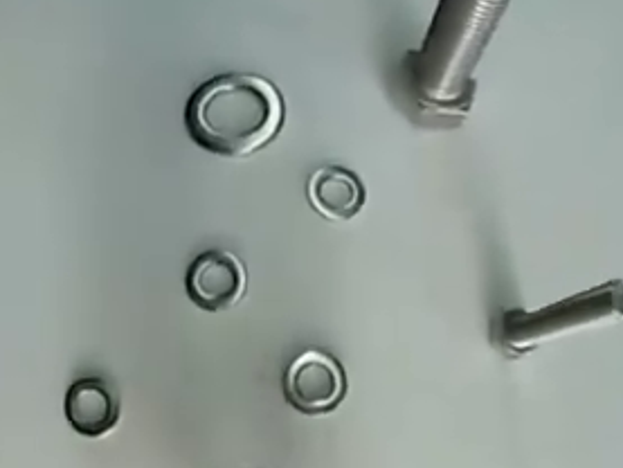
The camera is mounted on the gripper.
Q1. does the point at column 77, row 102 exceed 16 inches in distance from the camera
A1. nope

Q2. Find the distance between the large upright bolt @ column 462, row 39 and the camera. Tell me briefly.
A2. Somewhere near 5.4 inches.

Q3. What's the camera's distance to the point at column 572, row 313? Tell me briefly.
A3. Looks like 4.3 inches.

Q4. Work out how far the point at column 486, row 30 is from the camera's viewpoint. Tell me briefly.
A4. Looks like 5.3 inches.

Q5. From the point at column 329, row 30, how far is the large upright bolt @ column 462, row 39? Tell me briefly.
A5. Looks like 2.7 inches.

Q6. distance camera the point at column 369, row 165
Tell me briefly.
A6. Maybe 6.5 inches.

